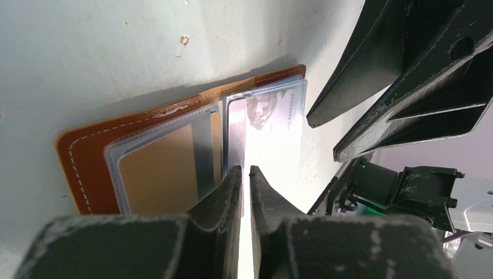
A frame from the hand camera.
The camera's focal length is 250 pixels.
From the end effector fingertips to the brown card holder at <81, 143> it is 8.7 cm.
